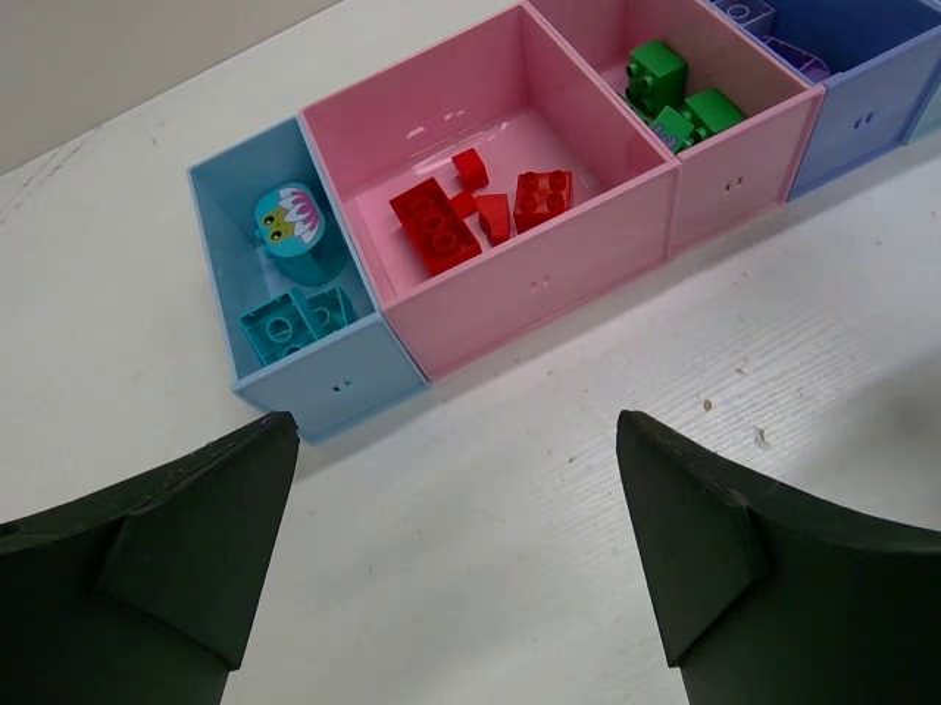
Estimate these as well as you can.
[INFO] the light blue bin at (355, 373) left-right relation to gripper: left
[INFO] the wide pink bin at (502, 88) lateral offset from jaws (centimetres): right by 2.5
